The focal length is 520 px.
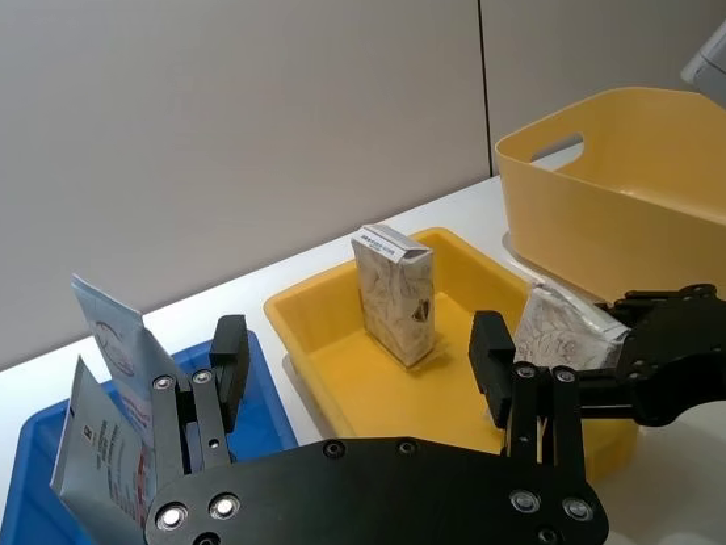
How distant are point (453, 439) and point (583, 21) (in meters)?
0.60

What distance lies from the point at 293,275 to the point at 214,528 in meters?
0.51

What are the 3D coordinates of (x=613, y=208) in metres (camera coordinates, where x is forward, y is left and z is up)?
(0.398, -0.190, 0.049)

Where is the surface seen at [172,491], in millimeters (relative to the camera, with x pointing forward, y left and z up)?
(111, 42, -48)

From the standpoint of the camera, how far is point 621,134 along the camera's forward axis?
1.920ft

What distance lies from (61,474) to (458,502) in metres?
0.16

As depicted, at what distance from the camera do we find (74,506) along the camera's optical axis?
0.628 feet

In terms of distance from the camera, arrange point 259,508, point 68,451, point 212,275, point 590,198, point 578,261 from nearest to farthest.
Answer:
point 259,508 < point 68,451 < point 590,198 < point 578,261 < point 212,275

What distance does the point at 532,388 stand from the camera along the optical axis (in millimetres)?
154

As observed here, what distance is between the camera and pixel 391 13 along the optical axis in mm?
566

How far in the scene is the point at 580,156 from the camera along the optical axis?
23.06 inches

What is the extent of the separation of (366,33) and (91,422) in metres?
0.48

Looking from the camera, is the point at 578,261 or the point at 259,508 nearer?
the point at 259,508

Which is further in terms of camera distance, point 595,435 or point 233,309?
point 233,309

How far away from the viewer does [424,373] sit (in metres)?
0.42

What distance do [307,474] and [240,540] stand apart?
20 millimetres

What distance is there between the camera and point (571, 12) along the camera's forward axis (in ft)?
2.22

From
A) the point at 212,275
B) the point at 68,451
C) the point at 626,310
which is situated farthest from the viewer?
the point at 212,275

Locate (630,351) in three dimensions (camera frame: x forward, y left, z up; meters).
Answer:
(0.235, -0.119, -0.035)

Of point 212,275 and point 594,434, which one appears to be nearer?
point 594,434

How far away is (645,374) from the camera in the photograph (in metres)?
0.22

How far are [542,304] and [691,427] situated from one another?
17.1 cm

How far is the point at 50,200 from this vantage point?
47.1 centimetres
